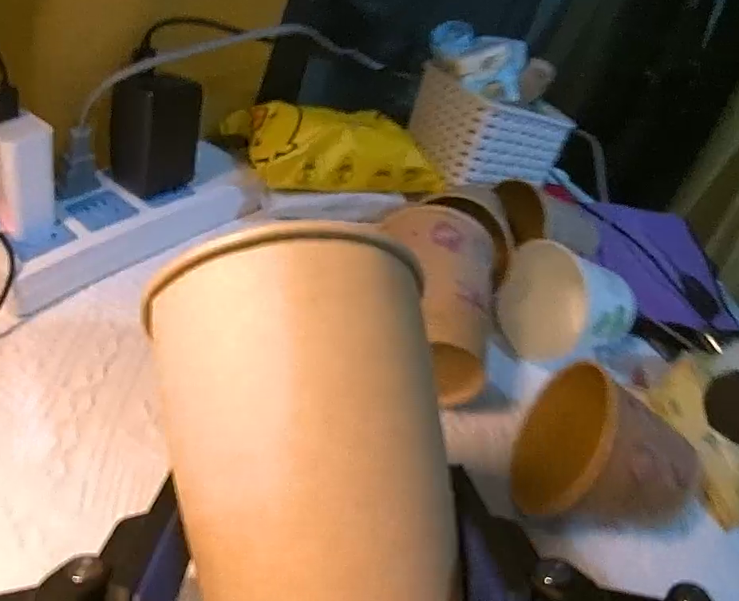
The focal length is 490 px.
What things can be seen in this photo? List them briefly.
Paper cups, a power strip with plugs, cables, a yellow packet, a white basket, a purple object and gripper jaws.
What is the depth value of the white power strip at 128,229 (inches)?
About 9.3 inches.
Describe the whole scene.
A gripper holds a plain brown paper cup upright in front of the camera, above a white surface. Several other paper cups lie on their sides to the right, near a purple object. Behind them are a white power strip with adapters plugged in, a shiny yellow packet and a white woven basket with items in it.
